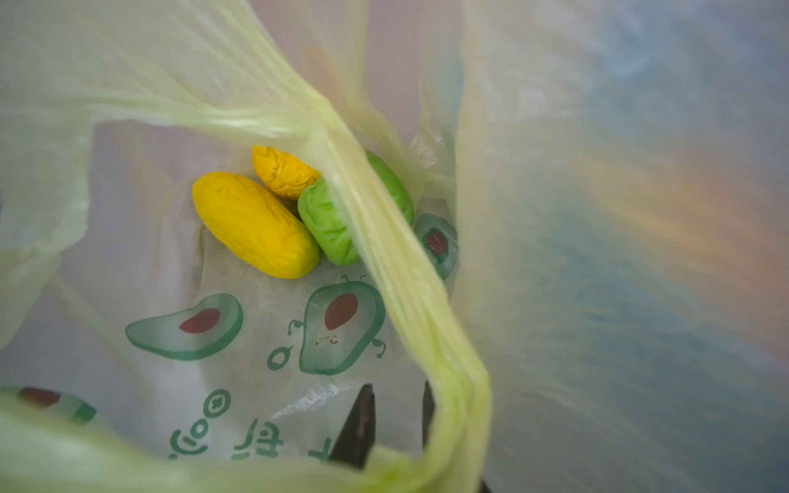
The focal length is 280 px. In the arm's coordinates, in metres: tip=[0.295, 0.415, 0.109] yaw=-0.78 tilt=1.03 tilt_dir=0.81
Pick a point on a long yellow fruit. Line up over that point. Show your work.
Long yellow fruit: pixel (256, 226)
Spot straight below the gripper: (398, 410)
Offset right in the picture ≈ -0.098 m
Offset up in the picture ≈ 0.104 m
Picture right, in the arm's axes = (cos(yaw), sin(yaw)) = (cos(-0.78), sin(-0.78)) = (0.711, -0.703)
Picture up, in the arm's axes = (-sin(yaw), cos(yaw)) = (0.703, 0.711)
Move = offset right × picture right + offset up × picture up = -0.098 × (0.711, -0.703) + 0.104 × (0.703, 0.711) = (0.003, 0.143) m
New position = tip + move = (0.295, 0.415) + (0.003, 0.143) = (0.298, 0.558) m
Distance to move = √(0.003² + 0.143²) = 0.143 m
Lined up to begin with (within 0.02 m)? 0.143 ≥ 0.02, so no
